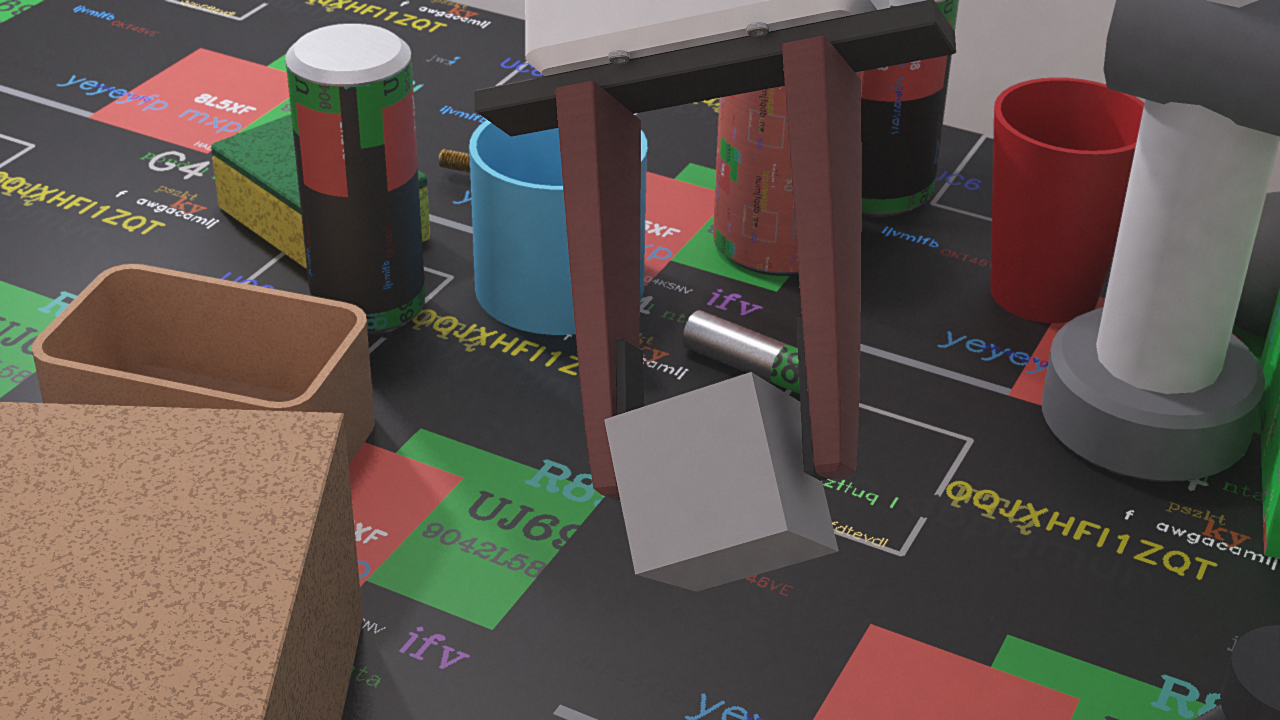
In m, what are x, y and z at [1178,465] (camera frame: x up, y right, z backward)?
(-0.043, 0.222, -0.760)

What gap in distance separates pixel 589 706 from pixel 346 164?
26.6 cm

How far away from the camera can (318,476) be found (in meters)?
0.608

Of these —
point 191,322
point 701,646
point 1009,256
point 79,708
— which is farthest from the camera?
point 1009,256

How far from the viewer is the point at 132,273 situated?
79.0cm

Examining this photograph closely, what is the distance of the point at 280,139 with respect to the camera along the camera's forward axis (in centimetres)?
91.6

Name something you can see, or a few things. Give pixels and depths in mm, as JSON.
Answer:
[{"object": "cube", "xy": [718, 485], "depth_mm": 388}, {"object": "cup", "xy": [1058, 193], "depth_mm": 815}]

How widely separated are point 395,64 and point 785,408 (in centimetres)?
41.7

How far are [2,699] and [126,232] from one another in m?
0.426

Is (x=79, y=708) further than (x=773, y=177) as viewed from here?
No

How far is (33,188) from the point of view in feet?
3.102

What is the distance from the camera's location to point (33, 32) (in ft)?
3.578

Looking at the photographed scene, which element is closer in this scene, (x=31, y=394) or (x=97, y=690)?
(x=97, y=690)

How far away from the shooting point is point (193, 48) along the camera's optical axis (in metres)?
1.078

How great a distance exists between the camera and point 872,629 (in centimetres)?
69.5

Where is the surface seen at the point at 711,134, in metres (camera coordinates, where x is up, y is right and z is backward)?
(0.123, 0.039, -1.006)

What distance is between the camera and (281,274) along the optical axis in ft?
2.903

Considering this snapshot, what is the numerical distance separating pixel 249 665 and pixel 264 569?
4.1cm
